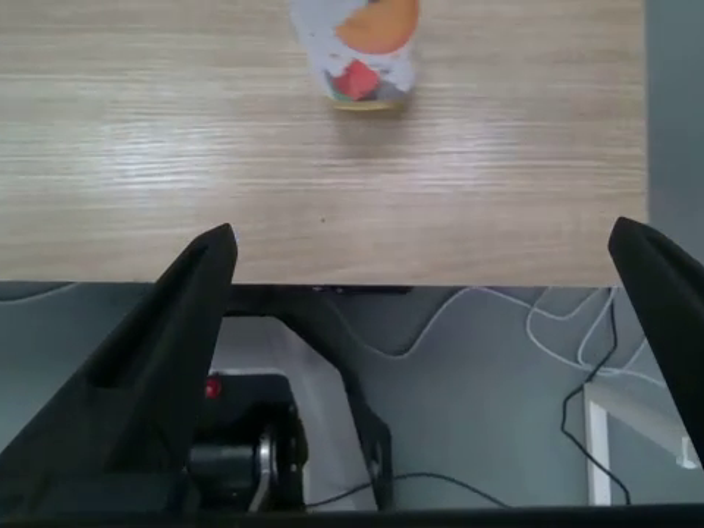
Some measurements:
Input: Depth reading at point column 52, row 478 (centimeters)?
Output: about 6 cm
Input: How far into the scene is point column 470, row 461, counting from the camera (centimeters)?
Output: about 95 cm
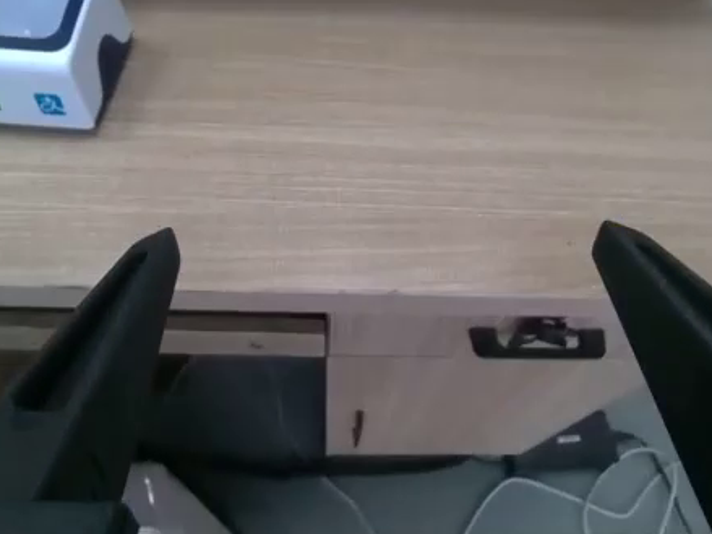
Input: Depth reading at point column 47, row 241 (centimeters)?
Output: about 32 cm
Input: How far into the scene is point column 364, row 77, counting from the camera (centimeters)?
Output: about 43 cm
